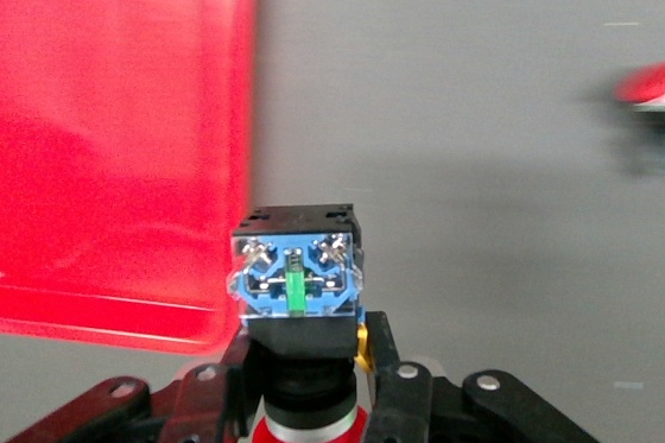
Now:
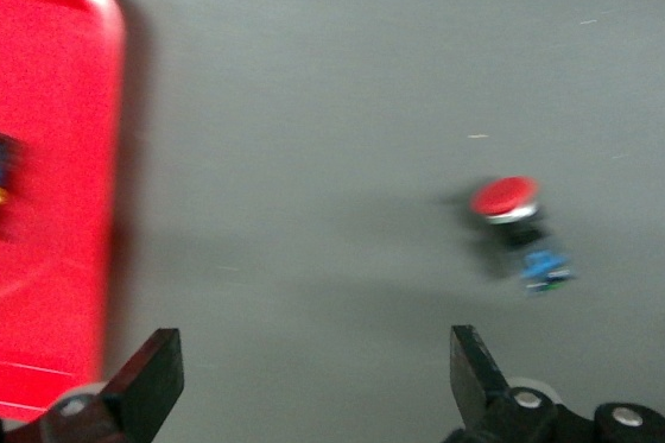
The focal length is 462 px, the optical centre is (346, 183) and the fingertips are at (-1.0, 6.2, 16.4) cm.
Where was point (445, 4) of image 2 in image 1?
out of view
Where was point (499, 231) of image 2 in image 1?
[650, 117]
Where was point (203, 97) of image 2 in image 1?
[328, 9]
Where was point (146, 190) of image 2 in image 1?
[275, 112]
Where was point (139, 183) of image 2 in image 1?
[268, 105]
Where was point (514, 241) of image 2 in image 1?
out of view
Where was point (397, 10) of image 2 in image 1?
out of view
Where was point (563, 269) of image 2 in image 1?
out of view
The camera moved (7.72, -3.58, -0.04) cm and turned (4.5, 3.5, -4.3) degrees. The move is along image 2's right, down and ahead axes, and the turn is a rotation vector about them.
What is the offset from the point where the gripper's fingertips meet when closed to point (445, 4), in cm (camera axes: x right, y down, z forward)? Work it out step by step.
Same point in image 1: out of view, so can't triangulate
Depth ≈ 30.8 cm
Right of the camera = (x - centre x) · depth / focal length = (445 - 346) · 30.8 / 462 = 6.6 cm
Down from the camera = (y - centre y) · depth / focal length = (4 - 183) · 30.8 / 462 = -11.9 cm
Offset = (right, down, depth) - fingertips = (6.6, -11.9, 30.8) - (-1.0, 6.2, 16.4) = (7.6, -18.1, 14.4) cm
Between the fingers? no
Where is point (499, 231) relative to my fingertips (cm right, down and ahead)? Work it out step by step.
Same point in image 1: (650, 117)
Lens distortion: small
Corrected for the turn = (650, 117) rotated by (-4.5, -3.5, 4.3) degrees = (612, 176)
Disparity in x = 612 - 499 = 113 px
Pixels from centre = 612 - 346 = 266 px
Depth = (focal length · move right - pixels from centre · move ahead) / disparity = (462 · 7.72 - 266 · (-0.04)) / 113 = (3566.64 - (-10.64)) / 113 = 3577.28 / 113 = 31.7 cm
Right of the camera = (x - centre x) · depth / focal length = (499 - 346) · 31.7 / 462 = 10.5 cm
Down from the camera = (y - centre y) · depth / focal length = (231 - 183) · 31.7 / 462 = 3.3 cm
Offset = (right, down, depth) - fingertips = (10.5, 3.3, 31.7) - (-1.0, 6.2, 16.4) = (11.5, -2.9, 15.3) cm
Between the fingers? no
